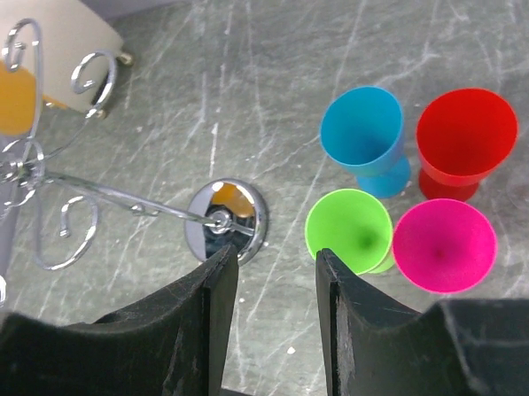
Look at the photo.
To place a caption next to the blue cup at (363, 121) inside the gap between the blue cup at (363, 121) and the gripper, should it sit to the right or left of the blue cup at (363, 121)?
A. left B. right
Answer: A
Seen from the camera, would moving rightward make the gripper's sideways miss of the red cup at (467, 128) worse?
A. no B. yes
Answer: A
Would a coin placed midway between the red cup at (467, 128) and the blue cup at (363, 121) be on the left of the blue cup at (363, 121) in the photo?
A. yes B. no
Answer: B
